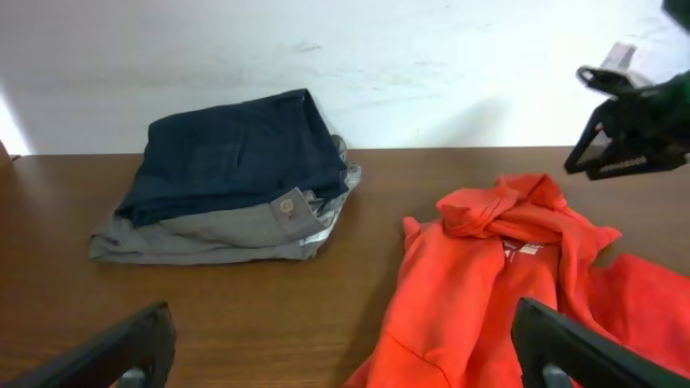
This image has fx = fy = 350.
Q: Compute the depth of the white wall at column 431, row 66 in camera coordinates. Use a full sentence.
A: From the lens, the white wall at column 431, row 66 is about 55.9 cm away.
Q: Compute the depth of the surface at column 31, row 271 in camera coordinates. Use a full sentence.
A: From the lens, the surface at column 31, row 271 is about 36.2 cm away.
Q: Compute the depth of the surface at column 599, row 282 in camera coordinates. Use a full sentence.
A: From the lens, the surface at column 599, row 282 is about 32.6 cm away.
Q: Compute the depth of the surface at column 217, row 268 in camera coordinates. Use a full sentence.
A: From the lens, the surface at column 217, row 268 is about 36.2 cm away.
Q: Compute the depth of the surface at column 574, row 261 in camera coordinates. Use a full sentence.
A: From the lens, the surface at column 574, row 261 is about 32.8 cm away.
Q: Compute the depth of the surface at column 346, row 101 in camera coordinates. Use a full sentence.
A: From the lens, the surface at column 346, row 101 is about 58.7 cm away.
